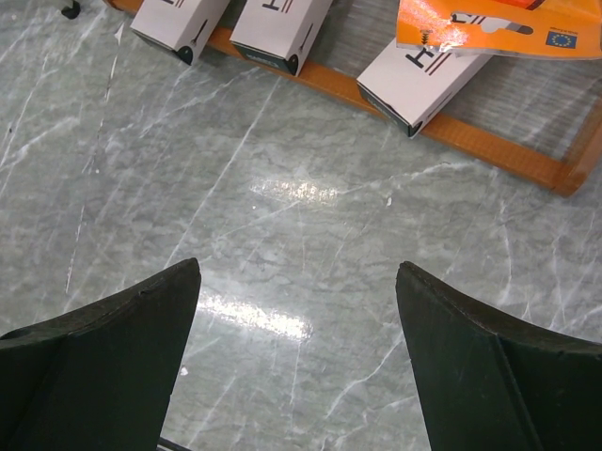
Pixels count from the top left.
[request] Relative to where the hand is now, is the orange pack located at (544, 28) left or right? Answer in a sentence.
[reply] The lateral correction needed for the orange pack located at (544, 28) is to the right.
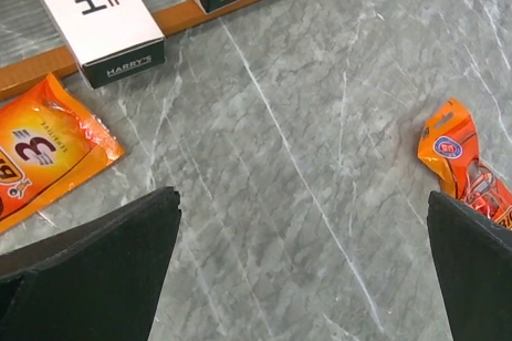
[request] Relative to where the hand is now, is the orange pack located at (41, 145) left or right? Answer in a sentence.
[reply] The lateral correction needed for the orange pack located at (41, 145) is to the left.
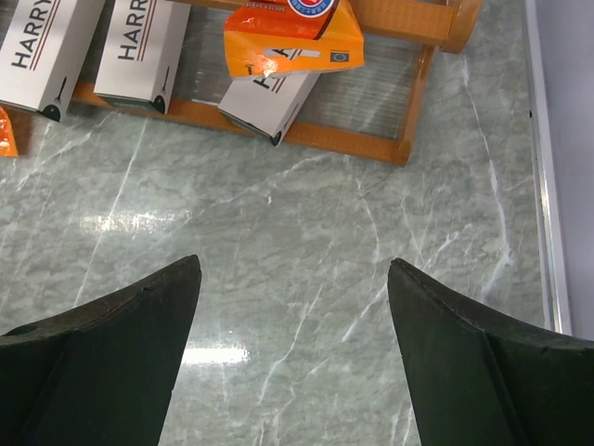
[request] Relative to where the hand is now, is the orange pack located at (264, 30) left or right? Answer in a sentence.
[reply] The lateral correction needed for the orange pack located at (264, 30) is to the left.
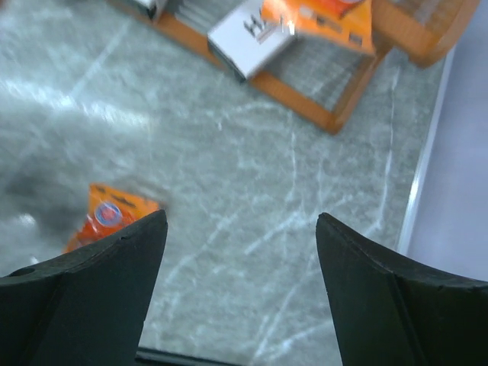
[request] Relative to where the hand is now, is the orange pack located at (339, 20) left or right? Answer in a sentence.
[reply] The lateral correction needed for the orange pack located at (339, 20) is to the right.
